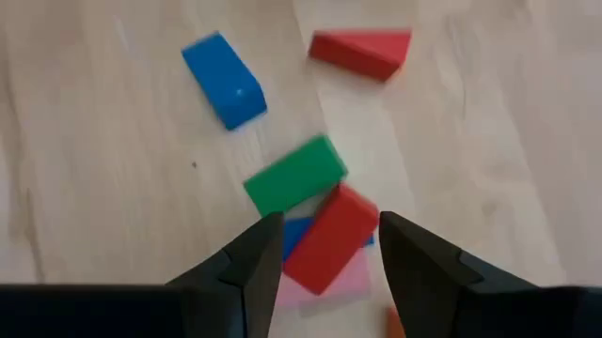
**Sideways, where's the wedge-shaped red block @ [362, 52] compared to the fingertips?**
Something like 27 mm right.

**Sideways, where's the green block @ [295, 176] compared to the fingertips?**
Something like 15 mm left.

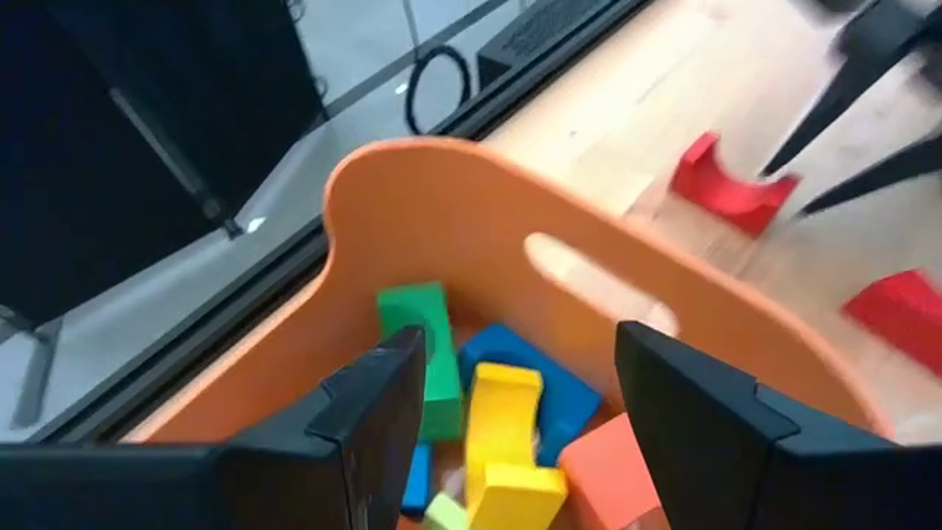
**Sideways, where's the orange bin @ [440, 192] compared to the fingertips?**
Something like 23 mm left.

